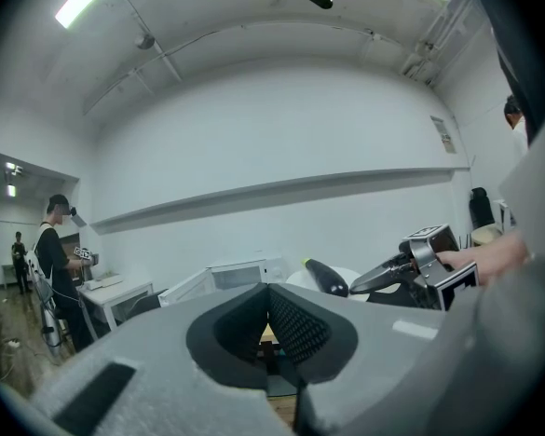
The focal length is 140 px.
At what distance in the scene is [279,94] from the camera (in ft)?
3.36

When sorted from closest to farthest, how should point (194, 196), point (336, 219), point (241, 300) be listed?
1. point (241, 300)
2. point (194, 196)
3. point (336, 219)

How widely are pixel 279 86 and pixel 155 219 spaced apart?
177.8cm

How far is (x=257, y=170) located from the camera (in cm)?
100.8

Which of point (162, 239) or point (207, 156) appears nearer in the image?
point (207, 156)

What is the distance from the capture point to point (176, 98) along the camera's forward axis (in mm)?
1071

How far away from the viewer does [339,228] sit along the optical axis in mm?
1118

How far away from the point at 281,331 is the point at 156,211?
5.261 feet

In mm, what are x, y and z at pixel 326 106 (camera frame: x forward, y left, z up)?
(1015, -488, 988)

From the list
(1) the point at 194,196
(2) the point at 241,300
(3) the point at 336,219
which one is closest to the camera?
(2) the point at 241,300

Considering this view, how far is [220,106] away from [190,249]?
4.381ft

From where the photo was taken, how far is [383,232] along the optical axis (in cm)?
110.5

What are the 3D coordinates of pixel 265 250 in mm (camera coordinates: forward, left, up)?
(1114, 59, -260)

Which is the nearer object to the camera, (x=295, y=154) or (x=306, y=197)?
(x=295, y=154)

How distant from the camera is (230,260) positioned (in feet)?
2.96

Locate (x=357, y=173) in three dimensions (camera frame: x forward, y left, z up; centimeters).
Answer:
(106.4, -71.8, 37.2)

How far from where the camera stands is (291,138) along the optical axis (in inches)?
39.90

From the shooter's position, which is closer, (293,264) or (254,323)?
(254,323)

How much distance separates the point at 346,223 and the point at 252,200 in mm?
810

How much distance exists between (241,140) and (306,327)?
1.21 meters

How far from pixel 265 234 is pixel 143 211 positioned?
122.8 centimetres

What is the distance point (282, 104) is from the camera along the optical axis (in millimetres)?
1022

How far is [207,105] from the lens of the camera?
1.05 meters
